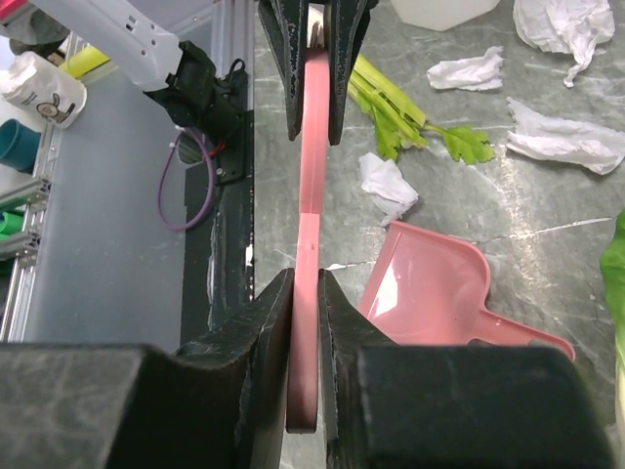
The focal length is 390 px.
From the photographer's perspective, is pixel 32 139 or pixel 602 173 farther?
pixel 32 139

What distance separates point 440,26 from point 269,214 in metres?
0.327

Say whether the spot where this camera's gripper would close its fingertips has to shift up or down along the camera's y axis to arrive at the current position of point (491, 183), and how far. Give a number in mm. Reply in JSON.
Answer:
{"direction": "up", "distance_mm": 71}

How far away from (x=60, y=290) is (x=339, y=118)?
0.716m

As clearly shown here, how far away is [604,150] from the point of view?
0.348 m

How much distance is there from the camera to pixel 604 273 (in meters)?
0.232

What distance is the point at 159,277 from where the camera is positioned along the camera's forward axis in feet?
1.885

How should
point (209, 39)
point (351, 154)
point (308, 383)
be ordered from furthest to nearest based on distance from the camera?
1. point (209, 39)
2. point (351, 154)
3. point (308, 383)

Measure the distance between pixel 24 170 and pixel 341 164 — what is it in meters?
2.037

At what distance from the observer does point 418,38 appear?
500 mm

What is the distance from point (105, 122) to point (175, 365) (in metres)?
0.874

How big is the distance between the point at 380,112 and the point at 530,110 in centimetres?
16.3

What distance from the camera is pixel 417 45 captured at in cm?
49.7

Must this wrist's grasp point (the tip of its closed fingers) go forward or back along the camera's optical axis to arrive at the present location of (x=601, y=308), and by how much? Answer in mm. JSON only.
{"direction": "forward", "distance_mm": 186}

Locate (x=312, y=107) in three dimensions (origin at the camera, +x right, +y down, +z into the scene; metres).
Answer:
(-0.003, -0.047, 0.146)

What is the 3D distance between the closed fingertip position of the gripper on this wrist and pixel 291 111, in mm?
70

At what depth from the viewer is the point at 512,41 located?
44.2 centimetres

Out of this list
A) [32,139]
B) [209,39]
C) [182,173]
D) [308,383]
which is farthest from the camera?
[32,139]

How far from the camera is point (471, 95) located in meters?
0.446

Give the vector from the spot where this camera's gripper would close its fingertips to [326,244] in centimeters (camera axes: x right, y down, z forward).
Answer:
(1.4, -0.3, 32.3)

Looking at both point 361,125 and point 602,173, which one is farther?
point 361,125

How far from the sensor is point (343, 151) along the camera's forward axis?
501mm

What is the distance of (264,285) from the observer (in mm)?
495

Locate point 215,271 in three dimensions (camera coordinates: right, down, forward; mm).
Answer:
(-145, 54, 532)

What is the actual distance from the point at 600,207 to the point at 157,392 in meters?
0.428

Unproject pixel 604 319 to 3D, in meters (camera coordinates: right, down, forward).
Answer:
(0.249, 0.076, 0.332)

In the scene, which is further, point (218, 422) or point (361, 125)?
point (361, 125)
